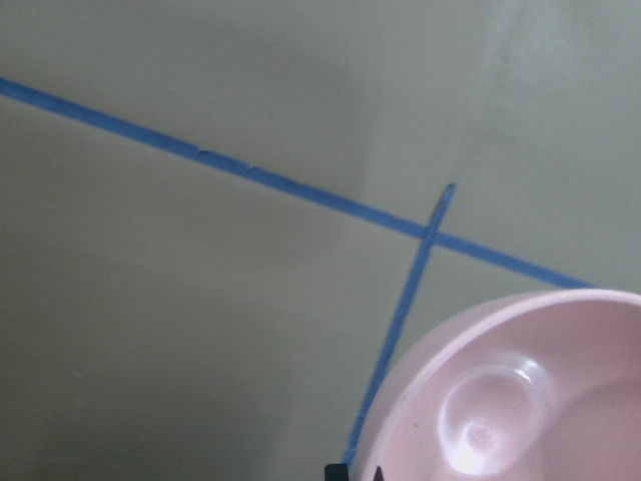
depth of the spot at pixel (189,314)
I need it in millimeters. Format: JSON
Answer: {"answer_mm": 313}
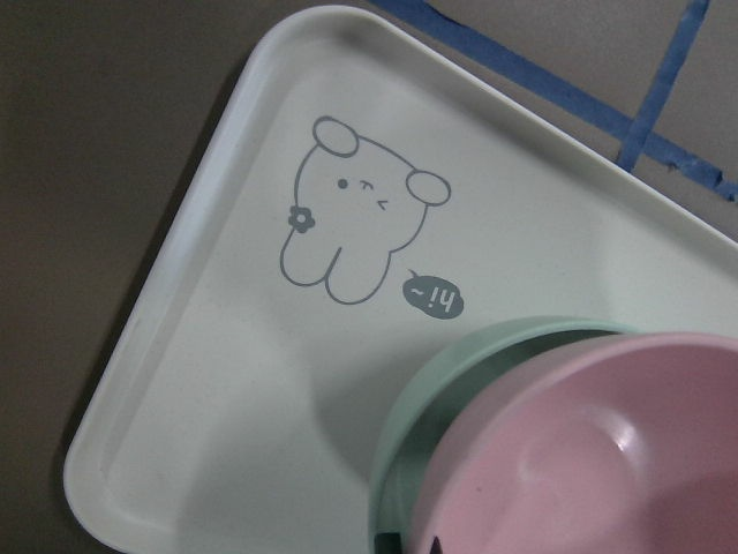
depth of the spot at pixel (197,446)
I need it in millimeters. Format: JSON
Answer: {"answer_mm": 217}
